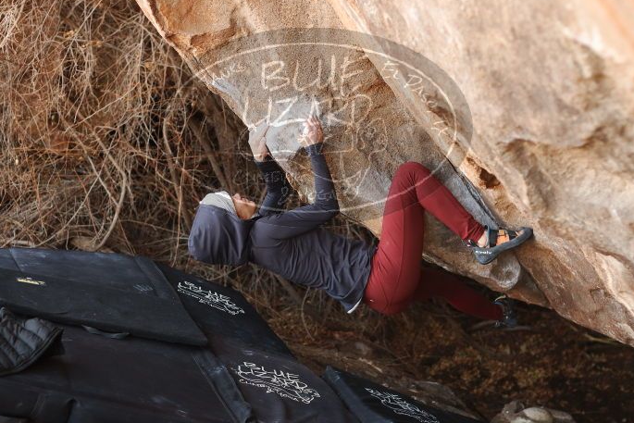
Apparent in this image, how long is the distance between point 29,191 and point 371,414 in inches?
104

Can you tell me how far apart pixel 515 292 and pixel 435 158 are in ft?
2.44

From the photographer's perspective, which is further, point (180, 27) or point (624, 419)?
point (624, 419)

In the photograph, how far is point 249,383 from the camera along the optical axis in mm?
2624

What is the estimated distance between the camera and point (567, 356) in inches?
188

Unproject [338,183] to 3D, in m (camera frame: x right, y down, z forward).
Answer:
(0.09, -0.12, 3.13)

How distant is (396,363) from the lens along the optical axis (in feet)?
15.1

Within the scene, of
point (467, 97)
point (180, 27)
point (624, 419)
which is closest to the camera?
point (467, 97)

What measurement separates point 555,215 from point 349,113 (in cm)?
115

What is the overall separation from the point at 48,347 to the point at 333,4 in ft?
4.71

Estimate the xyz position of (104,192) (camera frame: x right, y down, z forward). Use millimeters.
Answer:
(-1292, -112, 4520)

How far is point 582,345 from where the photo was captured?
4807 mm

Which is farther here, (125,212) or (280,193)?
(125,212)

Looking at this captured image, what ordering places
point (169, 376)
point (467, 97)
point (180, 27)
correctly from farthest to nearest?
point (180, 27), point (169, 376), point (467, 97)

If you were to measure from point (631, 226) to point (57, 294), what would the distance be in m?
1.92

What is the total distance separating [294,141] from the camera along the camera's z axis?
3.05 meters

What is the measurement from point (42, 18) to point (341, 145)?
1985 mm

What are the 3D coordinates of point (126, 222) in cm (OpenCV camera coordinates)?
(-120, 7, 469)

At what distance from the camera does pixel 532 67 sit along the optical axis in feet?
5.36

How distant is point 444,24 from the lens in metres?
1.79

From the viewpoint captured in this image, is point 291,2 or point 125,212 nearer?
point 291,2

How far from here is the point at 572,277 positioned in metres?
2.96

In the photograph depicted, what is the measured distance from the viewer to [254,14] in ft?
9.44
